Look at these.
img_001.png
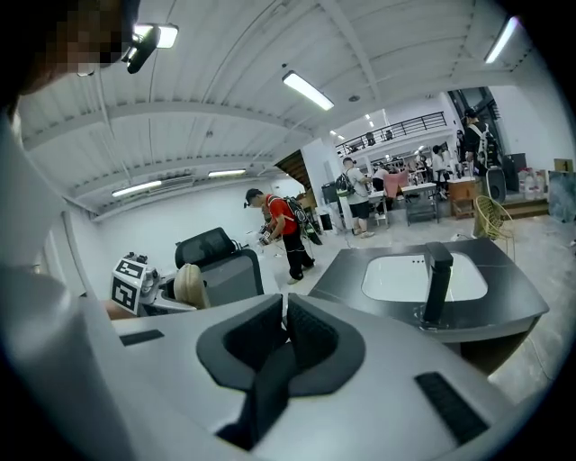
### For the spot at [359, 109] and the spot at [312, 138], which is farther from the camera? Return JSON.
{"answer": "spot at [312, 138]"}

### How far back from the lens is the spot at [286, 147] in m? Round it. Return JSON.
{"answer_m": 4.0}

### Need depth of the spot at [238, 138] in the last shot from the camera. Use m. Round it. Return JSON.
{"answer_m": 2.8}

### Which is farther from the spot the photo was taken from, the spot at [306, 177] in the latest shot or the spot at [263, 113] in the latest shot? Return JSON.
{"answer": "spot at [306, 177] in the latest shot"}

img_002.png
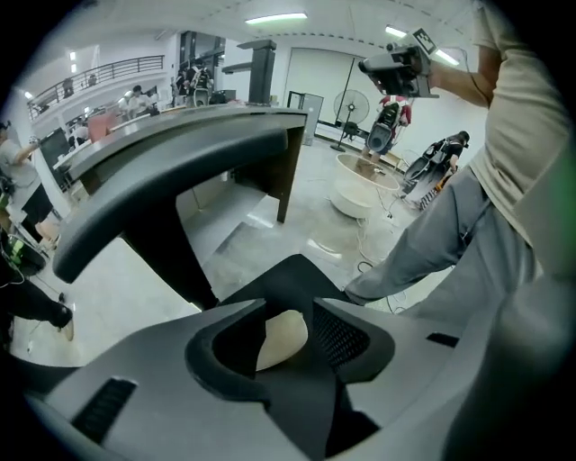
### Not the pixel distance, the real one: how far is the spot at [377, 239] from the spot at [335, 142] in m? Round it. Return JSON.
{"answer_m": 3.6}

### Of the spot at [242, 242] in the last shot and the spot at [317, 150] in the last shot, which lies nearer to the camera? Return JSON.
{"answer": "spot at [242, 242] in the last shot"}

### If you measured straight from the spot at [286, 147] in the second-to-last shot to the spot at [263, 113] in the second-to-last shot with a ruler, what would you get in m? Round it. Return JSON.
{"answer_m": 1.9}

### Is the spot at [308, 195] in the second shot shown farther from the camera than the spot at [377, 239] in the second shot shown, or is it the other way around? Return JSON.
{"answer": "spot at [308, 195] in the second shot shown"}

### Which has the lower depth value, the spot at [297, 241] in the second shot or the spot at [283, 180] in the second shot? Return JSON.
{"answer": "spot at [283, 180] in the second shot"}

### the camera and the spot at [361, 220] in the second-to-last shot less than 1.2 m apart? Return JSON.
{"answer": false}

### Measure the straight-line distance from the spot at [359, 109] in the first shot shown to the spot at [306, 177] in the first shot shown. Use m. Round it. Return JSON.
{"answer_m": 3.2}

